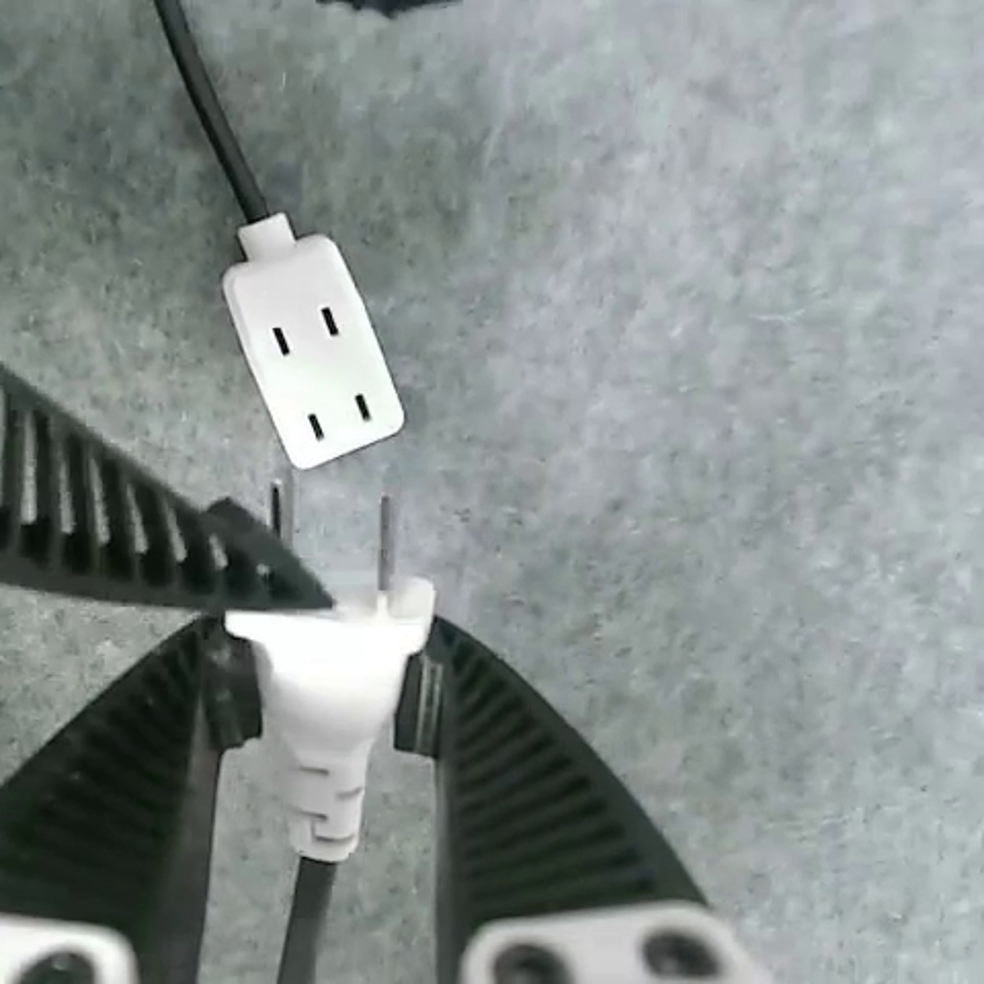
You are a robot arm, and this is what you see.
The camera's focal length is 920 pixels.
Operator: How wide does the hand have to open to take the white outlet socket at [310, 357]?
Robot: 3.0 cm
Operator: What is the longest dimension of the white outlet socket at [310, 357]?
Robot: 5.7 cm
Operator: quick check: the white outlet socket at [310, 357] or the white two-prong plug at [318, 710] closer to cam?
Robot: the white two-prong plug
